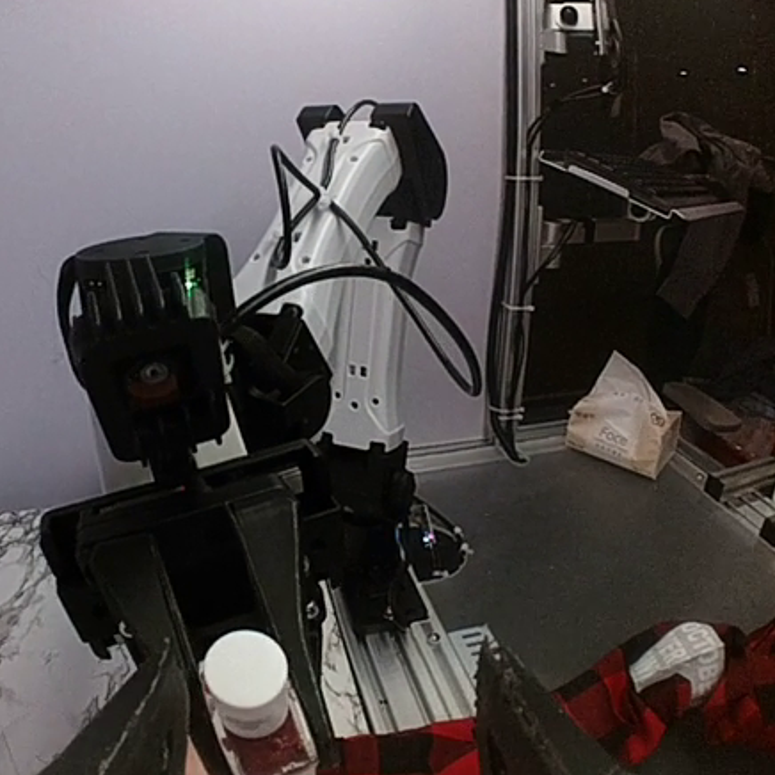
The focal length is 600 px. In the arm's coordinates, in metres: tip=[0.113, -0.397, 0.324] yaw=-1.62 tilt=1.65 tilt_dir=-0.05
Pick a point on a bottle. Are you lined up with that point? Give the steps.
Bottle: pixel (256, 720)
Going straight down, the gripper lands: below the image
Offset right in the image ≈ -0.014 m
Offset up in the image ≈ 0.004 m
Image right, in the arm's axes = (cos(yaw), sin(yaw)) = (cos(-1.62), sin(-1.62)) = (-0.049, -0.999)
Image up, in the arm's axes = (-sin(yaw), cos(yaw)) = (0.999, -0.049)
Move = offset right × image right + offset up × image up = -0.014 × (-0.049, -0.999) + 0.004 × (0.999, -0.049) = (0.005, 0.014) m
New position = tip + move = (0.113, -0.397) + (0.005, 0.014) = (0.118, -0.383) m
Distance to move = √(0.005² + 0.014²) = 0.015 m
Lined up (within 0.02 m)? 0.015 < 0.02, so yes
